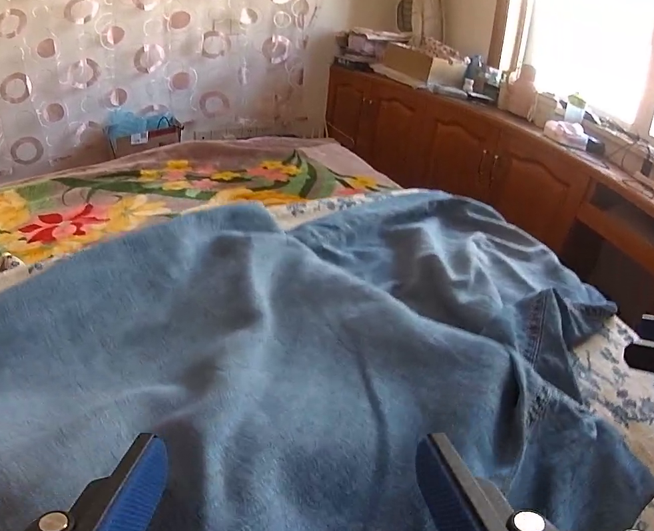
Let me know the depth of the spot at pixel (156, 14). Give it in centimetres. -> Somewhere near 144.2 cm.
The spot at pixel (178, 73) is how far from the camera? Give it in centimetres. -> 164.7 cm from the camera.
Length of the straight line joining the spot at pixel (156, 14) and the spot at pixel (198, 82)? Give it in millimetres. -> Estimated: 400 mm.
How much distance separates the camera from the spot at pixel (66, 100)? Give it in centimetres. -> Looks like 141.8 cm.
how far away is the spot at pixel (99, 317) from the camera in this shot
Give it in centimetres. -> 15.4 cm or so.
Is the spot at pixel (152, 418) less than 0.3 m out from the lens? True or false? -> True
